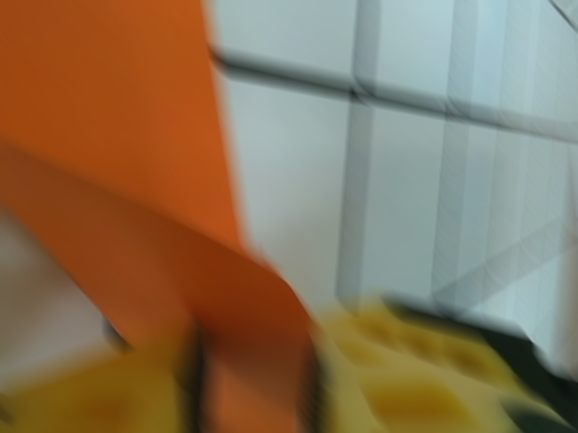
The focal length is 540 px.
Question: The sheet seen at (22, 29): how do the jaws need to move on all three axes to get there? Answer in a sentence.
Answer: To land the fingertips on the sheet seen at (22, 29), translate the gripper 41 mm to the left, 51 mm up and 24 mm forward.

